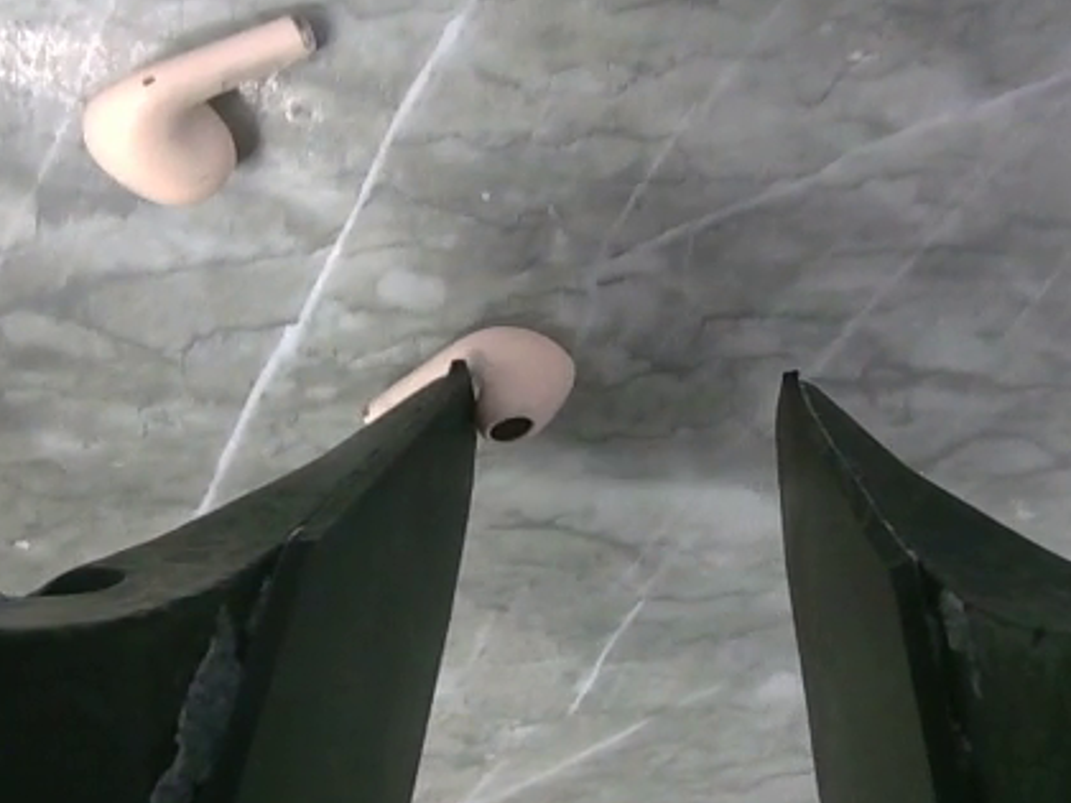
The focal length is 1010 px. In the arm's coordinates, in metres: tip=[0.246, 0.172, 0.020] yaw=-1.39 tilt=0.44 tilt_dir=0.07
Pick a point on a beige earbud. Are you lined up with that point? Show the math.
Beige earbud: at (154, 133)
Where the gripper would land: (619, 367)
Error right in the picture ≈ -0.058 m
Error up in the picture ≈ 0.044 m
Picture right, in the arm's axes = (cos(yaw), sin(yaw)) = (cos(-1.39), sin(-1.39)) = (0.180, -0.984)
Picture up, in the arm's axes = (-sin(yaw), cos(yaw)) = (0.984, 0.180)
Move = error right × picture right + error up × picture up = -0.058 × (0.180, -0.984) + 0.044 × (0.984, 0.180) = (0.033, 0.065) m
New position = tip + move = (0.246, 0.172) + (0.033, 0.065) = (0.279, 0.237) m
Length of the move = √(0.033² + 0.065²) = 0.073 m
Lined up (within 0.02 m)? 0.073 ≥ 0.02, so no
